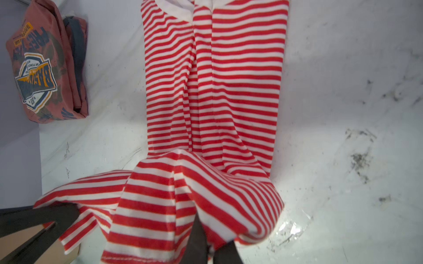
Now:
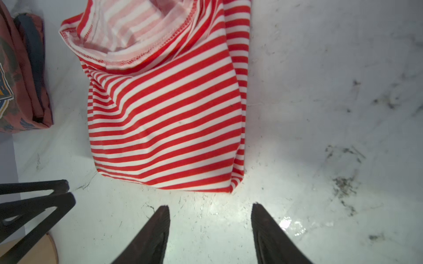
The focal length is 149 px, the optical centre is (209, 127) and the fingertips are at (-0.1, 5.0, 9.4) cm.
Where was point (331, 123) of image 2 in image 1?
[350, 112]
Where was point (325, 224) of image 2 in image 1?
[344, 191]
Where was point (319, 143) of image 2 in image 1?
[340, 127]
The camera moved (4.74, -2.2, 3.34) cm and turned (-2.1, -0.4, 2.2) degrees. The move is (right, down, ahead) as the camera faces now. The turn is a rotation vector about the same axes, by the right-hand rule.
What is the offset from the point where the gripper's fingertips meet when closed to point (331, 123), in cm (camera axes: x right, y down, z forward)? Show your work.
In image 1: (350, 112)
Lens distortion: small
Without the rotation = (350, 112) rotated by (2.1, 0.4, -2.2) degrees = (352, 101)
Parallax in y = 101 - 123 = -22 px
Pixels from centre = 101 - 127 = -26 px
Depth = (focal length * move down - pixels from centre * move ahead) / parallax = (149 * (-2.2) - (-26) * 3.34) / (-22) = (-327.8 - (-86.84)) / (-22) = -240.96 / (-22) = 11.0 cm
Right of the camera = (x - centre x) * depth / focal length = (331 - 209) * 11.0 / 149 = 9.0 cm
Down from the camera = (y - centre y) * depth / focal length = (123 - 127) * 11.0 / 149 = -0.3 cm
Offset = (right, down, depth) - fingertips = (9.0, -0.3, 11.0) - (-0.1, 5.0, 9.4) = (9.1, -5.3, 1.6) cm
If I closed now, would that point be between the fingertips? no
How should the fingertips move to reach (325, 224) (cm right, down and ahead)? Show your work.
In image 1: (344, 191)
Lens distortion: small
Without the rotation = (344, 191) rotated by (2.1, 0.4, -2.2) degrees = (346, 180)
Parallax in y = 180 - 224 = -44 px
Pixels from centre = 180 - 127 = 53 px
Depth = (focal length * move down - pixels from centre * move ahead) / parallax = (149 * (-2.2) - 53 * 3.34) / (-44) = (-327.8 - 177.02) / (-44) = -504.82 / (-44) = 11.5 cm
Right of the camera ≈ 9.0 cm
Down from the camera ≈ 7.0 cm
Offset = (right, down, depth) - fingertips = (9.0, 7.0, 11.5) - (-0.1, 5.0, 9.4) = (9.1, 2.0, 2.1) cm
If I closed now, would that point be between the fingertips? no
